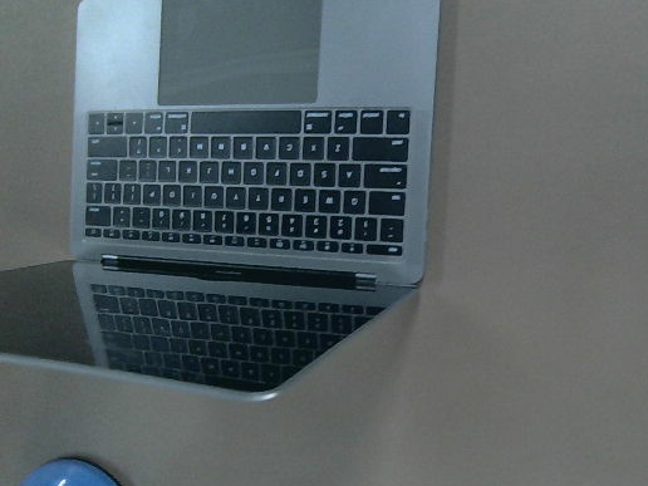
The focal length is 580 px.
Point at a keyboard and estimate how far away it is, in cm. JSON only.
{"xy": [310, 182], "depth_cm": 41.7}
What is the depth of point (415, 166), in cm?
39.5
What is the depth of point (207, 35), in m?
0.438
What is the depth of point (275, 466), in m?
0.444
